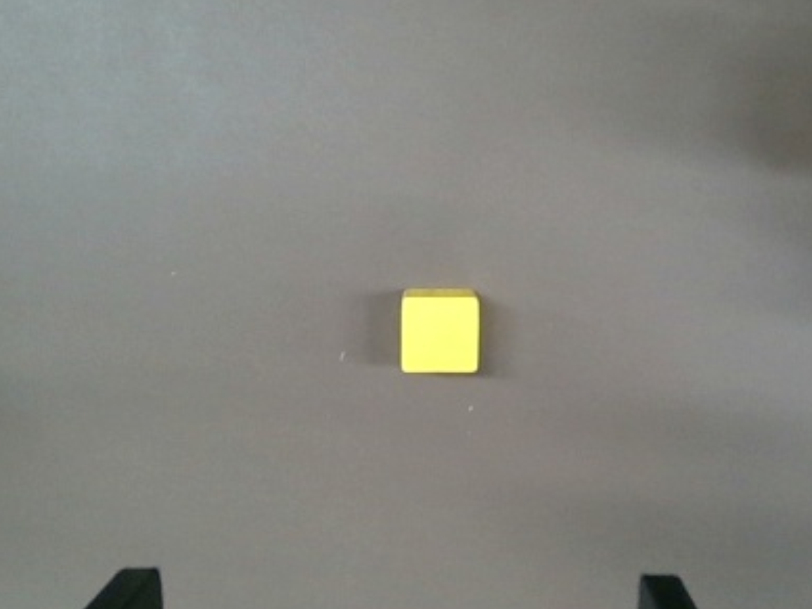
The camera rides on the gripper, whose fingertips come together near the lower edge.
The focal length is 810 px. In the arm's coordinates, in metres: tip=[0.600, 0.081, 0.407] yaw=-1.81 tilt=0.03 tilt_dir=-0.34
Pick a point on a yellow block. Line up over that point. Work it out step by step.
Yellow block: pixel (440, 319)
Spot straight below the gripper: (438, 342)
Gap right in the picture ≈ 0.002 m
Gap up in the picture ≈ 0.015 m
Picture right, in the arm's axes = (cos(yaw), sin(yaw)) = (cos(-1.81), sin(-1.81)) = (-0.237, -0.972)
Picture up, in the arm's axes = (-sin(yaw), cos(yaw)) = (0.972, -0.237)
Move = gap right * picture right + gap up * picture up = 0.002 * (-0.237, -0.972) + 0.015 * (0.972, -0.237) = (0.014, -0.005) m
Goal = tip + move = (0.600, 0.081) + (0.014, -0.005) = (0.614, 0.076) m
Length of the move = sqrt(0.014^2 + (-0.005)^2) = 0.015 m
Already lined up (within 0.02 m)? 0.015 < 0.02, so yes
